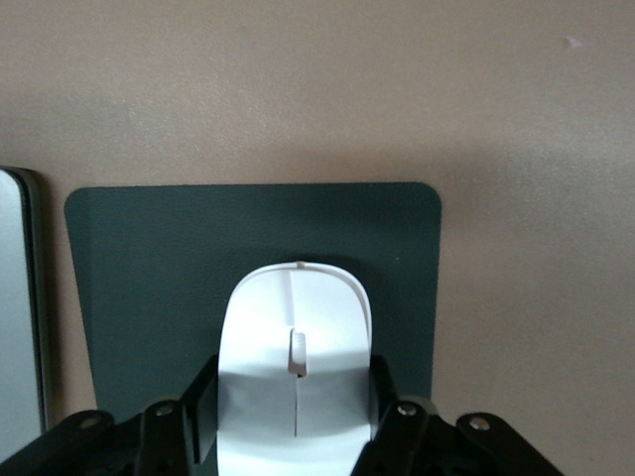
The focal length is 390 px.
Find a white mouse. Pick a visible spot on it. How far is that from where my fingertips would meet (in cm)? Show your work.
Where the fingertips would meet: at (296, 387), depth: about 16.4 cm
White mouse: at (295, 372), depth: about 14.1 cm
Forward = object depth - fingertip depth = 14.1 - 16.4 = -2.3 cm
Right of the fingertips: about 0.1 cm
Down from the fingertips: about -1.5 cm
Total distance = sqrt(forward^2 + right^2 + down^2) = sqrt((-2.3)^2 + 0.1^2 + (-1.5)^2) = 2.7 cm
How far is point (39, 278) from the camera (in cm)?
16.5
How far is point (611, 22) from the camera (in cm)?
14.6
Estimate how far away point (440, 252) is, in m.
0.166
